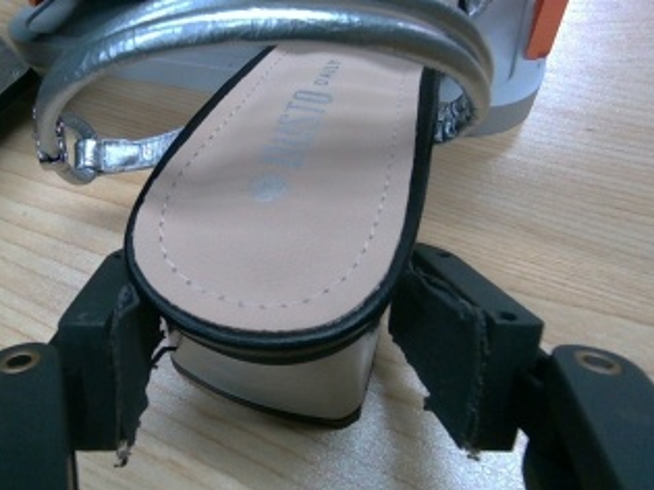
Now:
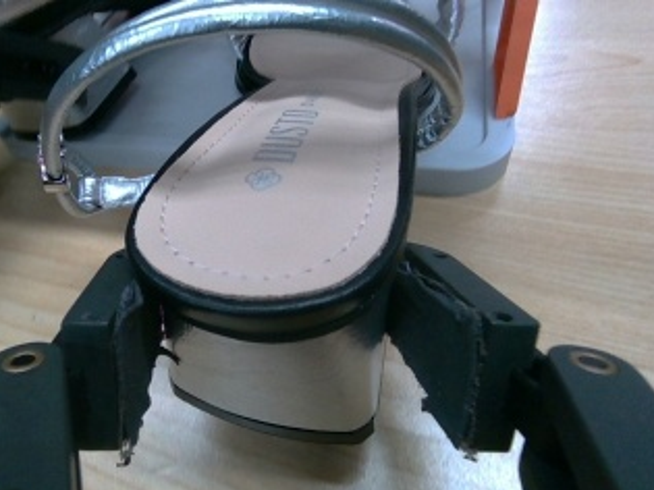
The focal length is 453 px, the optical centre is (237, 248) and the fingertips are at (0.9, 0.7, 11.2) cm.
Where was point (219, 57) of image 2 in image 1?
out of view
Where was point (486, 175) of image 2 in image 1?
[505, 117]
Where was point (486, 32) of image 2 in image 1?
out of view
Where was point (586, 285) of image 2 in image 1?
[590, 235]
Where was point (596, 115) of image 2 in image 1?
[638, 67]
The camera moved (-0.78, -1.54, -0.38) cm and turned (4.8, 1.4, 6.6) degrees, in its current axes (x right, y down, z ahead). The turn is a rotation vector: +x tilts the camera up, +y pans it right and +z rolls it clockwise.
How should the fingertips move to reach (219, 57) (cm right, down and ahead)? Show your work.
Match in image 1: out of view, so can't triangulate
Depth by eye ≈ 24.1 cm
Right of the camera = (x - centre x) * depth / focal length = (219 - 237) * 24.1 / 453 = -1.0 cm
Down from the camera = (y - centre y) * depth / focal length = (57 - 248) * 24.1 / 453 = -10.2 cm
Offset = (right, down, depth) - fingertips = (-1.0, -10.2, 24.1) - (0.9, 0.7, 11.2) = (-1.9, -10.9, 12.9) cm
Between the fingers? no
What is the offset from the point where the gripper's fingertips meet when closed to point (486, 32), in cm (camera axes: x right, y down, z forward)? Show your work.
Match in image 1: out of view, so can't triangulate
Depth by eye ≈ 20.5 cm
Right of the camera ≈ 11.4 cm
Down from the camera ≈ -9.9 cm
Offset = (right, down, depth) - fingertips = (11.4, -9.9, 20.5) - (0.9, 0.7, 11.2) = (10.5, -10.6, 9.3) cm
Between the fingers? no
